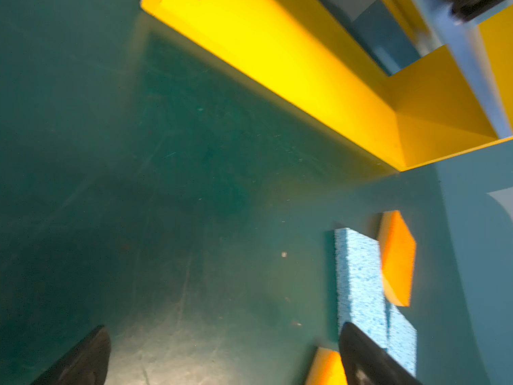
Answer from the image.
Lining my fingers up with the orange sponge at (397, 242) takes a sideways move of 0.26 meters right.
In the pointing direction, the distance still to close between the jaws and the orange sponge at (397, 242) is 0.21 meters.
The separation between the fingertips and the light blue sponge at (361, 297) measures 0.23 meters.
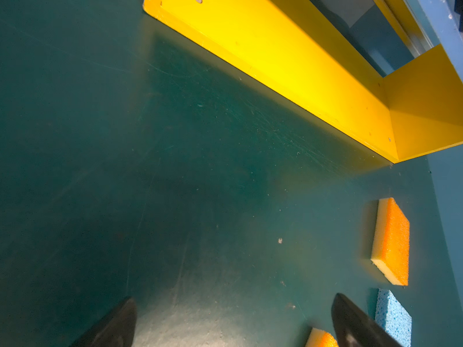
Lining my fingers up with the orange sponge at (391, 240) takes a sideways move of 0.24 meters right.
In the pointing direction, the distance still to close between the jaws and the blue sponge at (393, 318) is 0.10 meters.
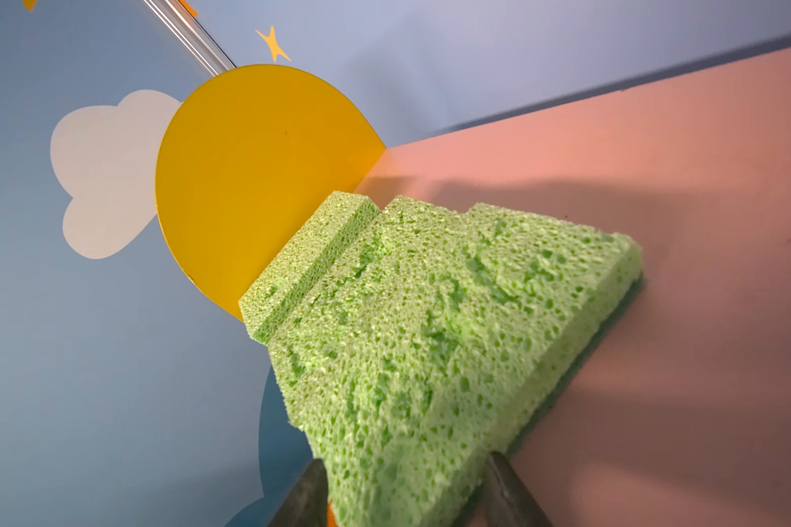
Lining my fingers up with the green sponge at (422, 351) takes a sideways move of 0.01 meters right.
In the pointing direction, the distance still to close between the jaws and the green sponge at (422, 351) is 0.04 meters.
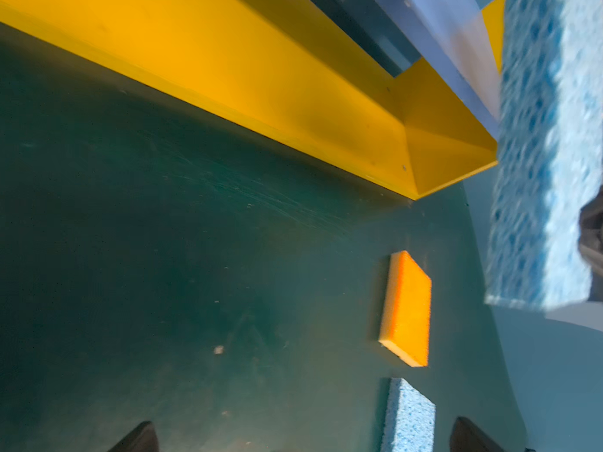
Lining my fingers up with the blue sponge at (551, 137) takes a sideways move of 0.08 meters right.
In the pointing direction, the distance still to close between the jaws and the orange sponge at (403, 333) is 0.19 meters.
